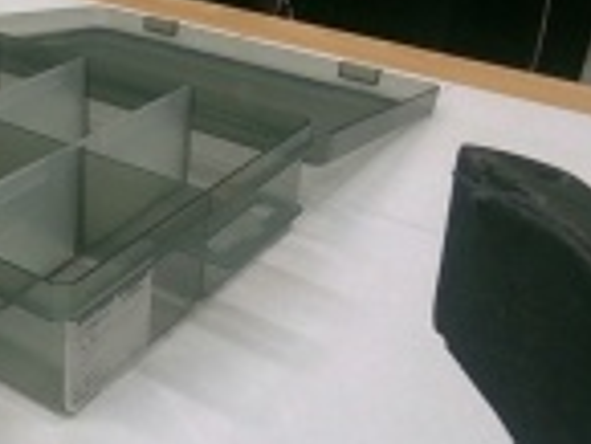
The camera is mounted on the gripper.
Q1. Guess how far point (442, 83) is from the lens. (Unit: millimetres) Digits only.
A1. 467

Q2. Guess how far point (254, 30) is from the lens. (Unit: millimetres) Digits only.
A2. 561

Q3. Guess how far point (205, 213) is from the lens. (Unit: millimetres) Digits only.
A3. 242

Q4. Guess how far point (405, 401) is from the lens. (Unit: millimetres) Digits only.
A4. 249

